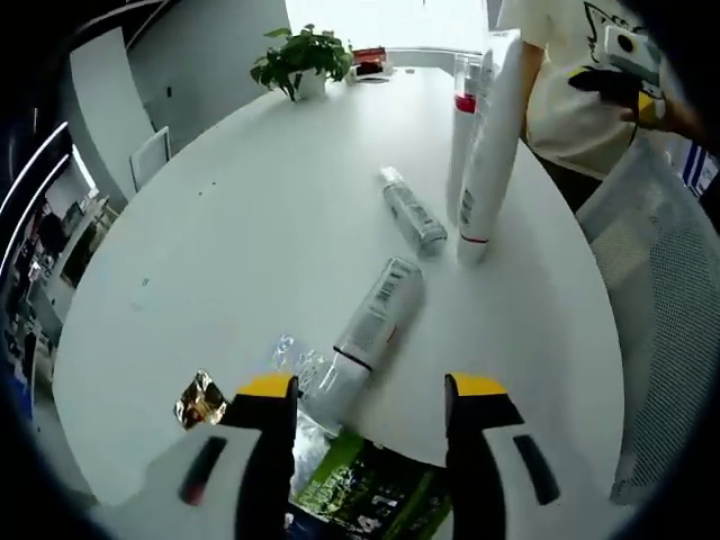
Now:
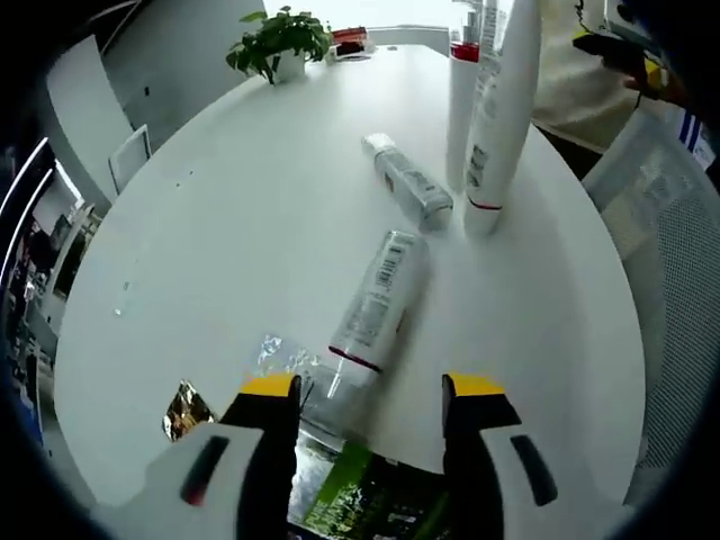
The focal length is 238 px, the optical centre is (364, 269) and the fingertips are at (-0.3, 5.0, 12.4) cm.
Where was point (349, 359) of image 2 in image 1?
[349, 358]
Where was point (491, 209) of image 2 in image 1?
[478, 242]
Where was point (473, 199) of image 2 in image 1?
[463, 233]
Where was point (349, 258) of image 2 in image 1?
[354, 276]
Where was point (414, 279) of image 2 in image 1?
[406, 302]
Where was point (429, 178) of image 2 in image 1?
[428, 212]
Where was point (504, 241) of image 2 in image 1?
[492, 268]
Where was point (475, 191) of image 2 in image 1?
[465, 227]
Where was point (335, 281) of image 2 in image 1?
[341, 295]
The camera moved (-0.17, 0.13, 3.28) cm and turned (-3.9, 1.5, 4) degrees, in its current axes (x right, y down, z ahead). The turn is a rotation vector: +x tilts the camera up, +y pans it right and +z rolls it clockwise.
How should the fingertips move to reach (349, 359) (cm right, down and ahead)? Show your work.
Same point in image 1: (349, 358)
Lens distortion: small
With the camera's turn undone = (349, 358) rotated by (3.9, -1.5, -4) degrees = (349, 341)
Disparity in y = 341 - 359 = -18 px
Pixels from centre = 341 - 269 = 72 px
Depth = (focal length · move down - pixels from centre · move ahead) / disparity = (238 · 0.13 - 72 · 3.28) / (-18) = (30.94 - 236.16) / (-18) = -205.22 / (-18) = 11.4 cm
Right of the camera ≈ -0.8 cm
Down from the camera ≈ 4.6 cm
Offset = (right, down, depth) - fingertips = (-0.8, 4.6, 11.4) - (-0.3, 5.0, 12.4) = (-0.5, -0.4, -1.0) cm
Would the fingertips close on that exact spot? yes
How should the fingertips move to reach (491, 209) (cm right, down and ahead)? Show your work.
Same point in image 1: (478, 242)
Lens distortion: too large to triangulate
Estimated depth ≈ 14.1 cm
Right of the camera ≈ 8.5 cm
Down from the camera ≈ -4.0 cm
Offset = (right, down, depth) - fingertips = (8.5, -4.0, 14.1) - (-0.3, 5.0, 12.4) = (8.8, -9.0, 1.7) cm
Would the fingertips close on that exact spot? no
